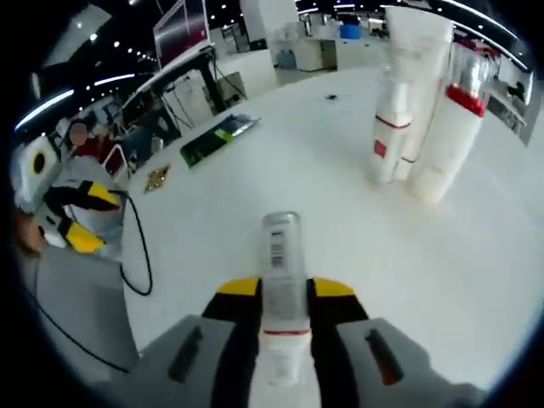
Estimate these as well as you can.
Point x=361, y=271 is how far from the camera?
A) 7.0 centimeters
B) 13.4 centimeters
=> B
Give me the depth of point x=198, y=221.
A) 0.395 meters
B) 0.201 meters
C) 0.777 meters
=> B
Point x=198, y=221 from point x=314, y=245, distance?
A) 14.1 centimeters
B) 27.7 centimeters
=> A
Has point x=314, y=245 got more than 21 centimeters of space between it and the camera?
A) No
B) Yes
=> A
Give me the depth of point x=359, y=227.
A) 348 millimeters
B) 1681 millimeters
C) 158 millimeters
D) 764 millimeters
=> C
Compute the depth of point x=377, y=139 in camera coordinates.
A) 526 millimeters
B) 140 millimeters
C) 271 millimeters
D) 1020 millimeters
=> B
